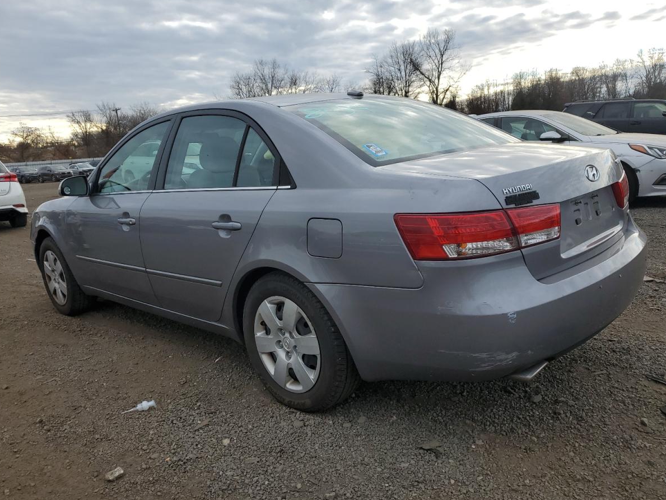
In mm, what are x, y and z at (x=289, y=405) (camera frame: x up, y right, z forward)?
(-812, -225, 2791)

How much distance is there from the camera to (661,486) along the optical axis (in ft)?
6.66

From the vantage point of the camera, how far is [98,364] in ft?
12.0

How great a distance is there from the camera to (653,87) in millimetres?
53827

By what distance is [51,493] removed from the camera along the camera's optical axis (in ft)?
7.53

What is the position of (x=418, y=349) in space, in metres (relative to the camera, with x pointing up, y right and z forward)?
(-0.41, 0.35, 2.22)

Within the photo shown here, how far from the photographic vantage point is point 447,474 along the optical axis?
2230 mm

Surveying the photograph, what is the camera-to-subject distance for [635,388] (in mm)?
2750

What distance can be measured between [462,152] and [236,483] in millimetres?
1893

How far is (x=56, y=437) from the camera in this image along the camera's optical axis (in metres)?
2.74

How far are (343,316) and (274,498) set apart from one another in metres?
0.80

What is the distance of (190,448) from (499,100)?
5873cm

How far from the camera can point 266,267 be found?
2694 mm

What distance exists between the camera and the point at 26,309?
5.04 metres

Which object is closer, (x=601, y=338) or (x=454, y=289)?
(x=454, y=289)

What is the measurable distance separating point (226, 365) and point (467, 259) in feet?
6.48

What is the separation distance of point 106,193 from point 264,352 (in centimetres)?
201

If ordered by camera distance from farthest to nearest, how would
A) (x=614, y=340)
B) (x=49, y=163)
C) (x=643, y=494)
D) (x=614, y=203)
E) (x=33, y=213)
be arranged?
(x=49, y=163)
(x=33, y=213)
(x=614, y=340)
(x=614, y=203)
(x=643, y=494)

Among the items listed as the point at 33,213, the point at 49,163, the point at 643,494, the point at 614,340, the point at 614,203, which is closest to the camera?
the point at 643,494

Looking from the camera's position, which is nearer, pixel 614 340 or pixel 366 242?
pixel 366 242

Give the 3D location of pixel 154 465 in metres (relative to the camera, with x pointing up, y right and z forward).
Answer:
(-0.99, -0.82, 2.45)

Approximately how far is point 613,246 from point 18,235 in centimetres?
1093
